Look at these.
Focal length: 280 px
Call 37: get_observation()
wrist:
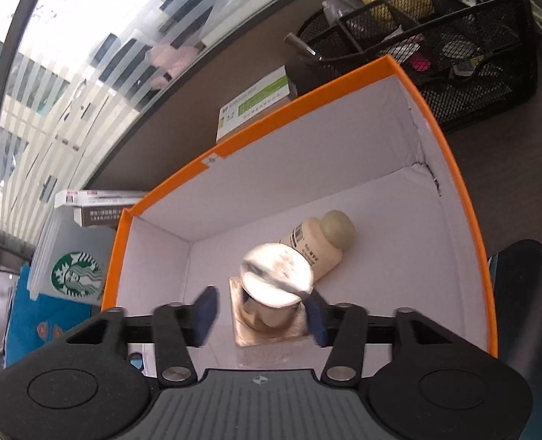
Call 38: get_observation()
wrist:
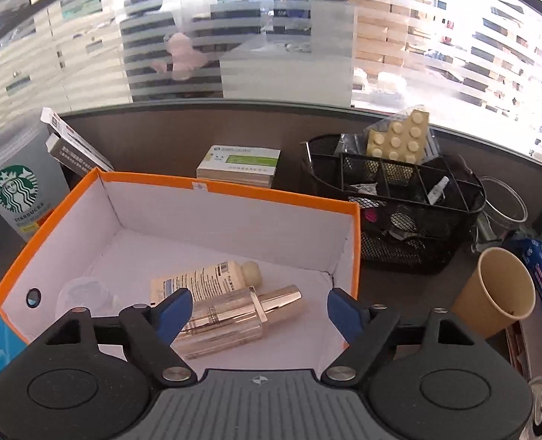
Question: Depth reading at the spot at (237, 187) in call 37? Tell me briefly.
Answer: Looks like 22.8 cm.

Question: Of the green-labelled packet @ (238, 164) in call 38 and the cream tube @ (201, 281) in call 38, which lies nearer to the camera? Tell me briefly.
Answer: Should be the cream tube.

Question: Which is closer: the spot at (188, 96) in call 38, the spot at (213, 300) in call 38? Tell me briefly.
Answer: The spot at (213, 300) in call 38 sits closer.

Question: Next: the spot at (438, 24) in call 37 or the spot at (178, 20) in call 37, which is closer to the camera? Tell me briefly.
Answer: The spot at (438, 24) in call 37 is closest.

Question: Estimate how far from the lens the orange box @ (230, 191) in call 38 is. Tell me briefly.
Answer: Around 24.3 cm.

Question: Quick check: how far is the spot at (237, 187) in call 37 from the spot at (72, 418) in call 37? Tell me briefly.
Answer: It comes to 20.7 cm.

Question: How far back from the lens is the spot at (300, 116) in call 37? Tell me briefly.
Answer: Depth: 16.3 cm.

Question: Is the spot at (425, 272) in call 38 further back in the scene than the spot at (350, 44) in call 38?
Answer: Yes

